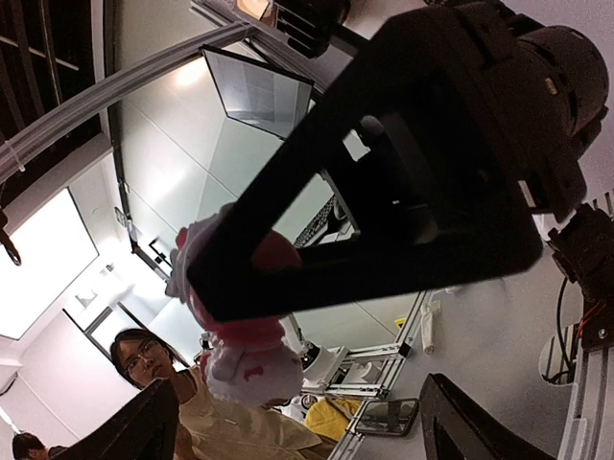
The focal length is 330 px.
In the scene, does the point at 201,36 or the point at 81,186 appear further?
the point at 81,186

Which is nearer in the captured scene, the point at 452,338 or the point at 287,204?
the point at 287,204

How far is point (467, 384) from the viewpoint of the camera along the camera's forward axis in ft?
1.53

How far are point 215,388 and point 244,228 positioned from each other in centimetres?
5.0

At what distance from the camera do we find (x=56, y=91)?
1634 millimetres

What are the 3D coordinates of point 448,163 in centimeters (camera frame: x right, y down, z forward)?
(3.3, -1.5, 6.7)

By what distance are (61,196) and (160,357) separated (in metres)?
2.68

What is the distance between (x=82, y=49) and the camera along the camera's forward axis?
1626 millimetres

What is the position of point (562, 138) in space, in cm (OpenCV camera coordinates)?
(6.7, -2.3, 6.3)

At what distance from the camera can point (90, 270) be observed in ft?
12.34

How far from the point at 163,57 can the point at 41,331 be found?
4.87 m

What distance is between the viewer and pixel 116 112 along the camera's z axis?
2069 millimetres

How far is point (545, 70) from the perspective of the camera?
9.2 cm

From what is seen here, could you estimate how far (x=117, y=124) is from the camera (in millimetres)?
2159

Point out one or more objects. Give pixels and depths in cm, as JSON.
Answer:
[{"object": "figurine", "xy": [235, 345], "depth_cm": 8.4}]

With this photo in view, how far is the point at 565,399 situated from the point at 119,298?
458.9 centimetres

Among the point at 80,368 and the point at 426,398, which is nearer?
the point at 426,398

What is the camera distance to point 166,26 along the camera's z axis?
1249 millimetres
